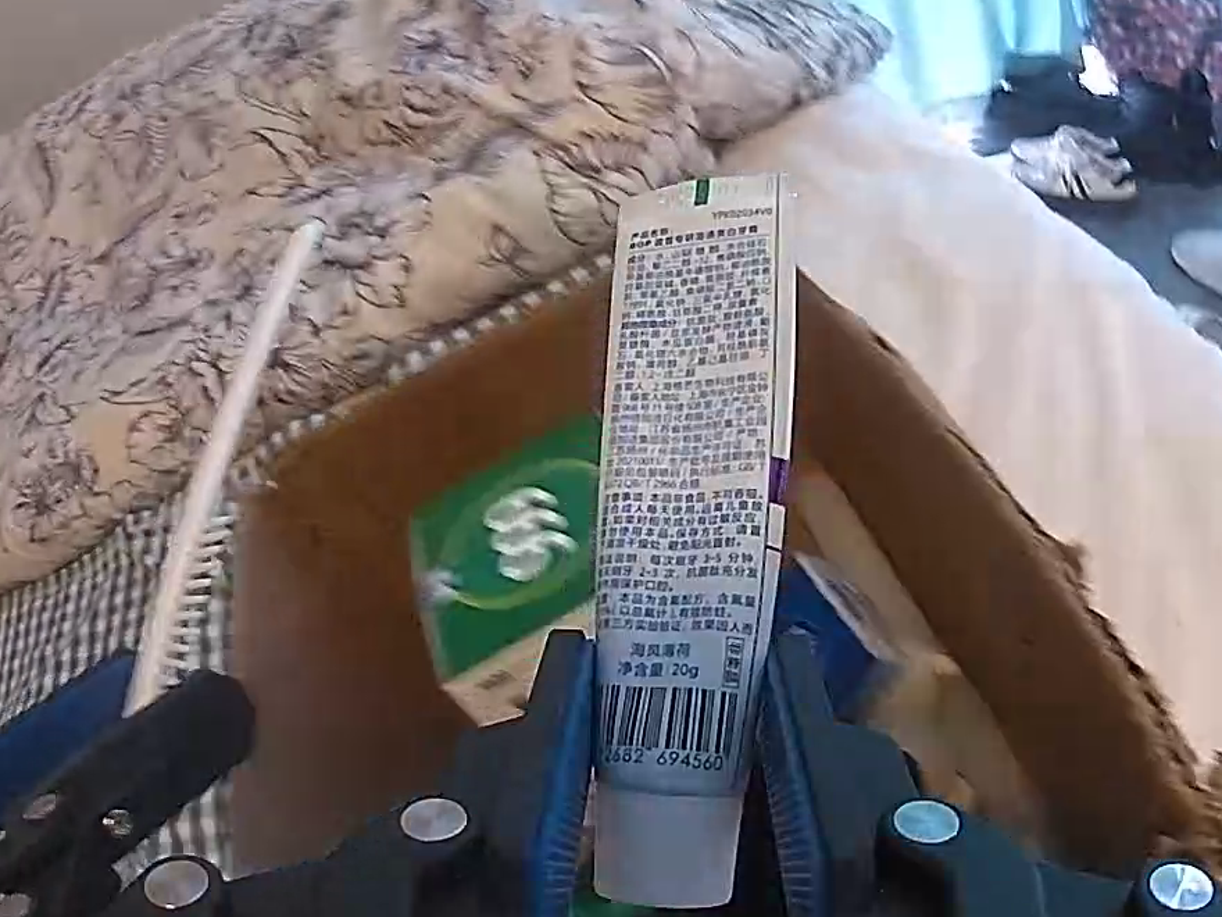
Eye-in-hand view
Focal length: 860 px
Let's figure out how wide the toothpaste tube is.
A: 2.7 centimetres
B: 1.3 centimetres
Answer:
A
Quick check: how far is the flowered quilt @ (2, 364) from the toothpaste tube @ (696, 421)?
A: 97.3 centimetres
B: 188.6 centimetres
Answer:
A
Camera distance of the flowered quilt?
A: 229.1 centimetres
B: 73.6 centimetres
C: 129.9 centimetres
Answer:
B
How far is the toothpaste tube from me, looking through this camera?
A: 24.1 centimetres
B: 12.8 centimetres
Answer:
B
